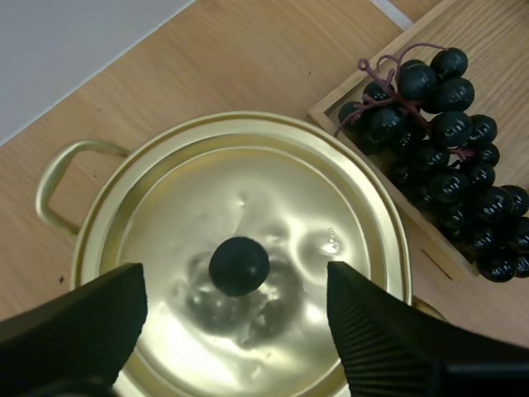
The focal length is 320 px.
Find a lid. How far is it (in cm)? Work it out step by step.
Position in the image: (273, 194)
Endpoints: (74, 254), (407, 254)
Span in the image = 407 - 74 = 333 px
Physical span ≈ 16.9 cm
Depth = focal length · physical span / span in the image = 320 · 16.9 / 333 = 16.2 cm
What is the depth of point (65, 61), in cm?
26.7
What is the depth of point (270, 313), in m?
0.16
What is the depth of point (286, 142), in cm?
17.9
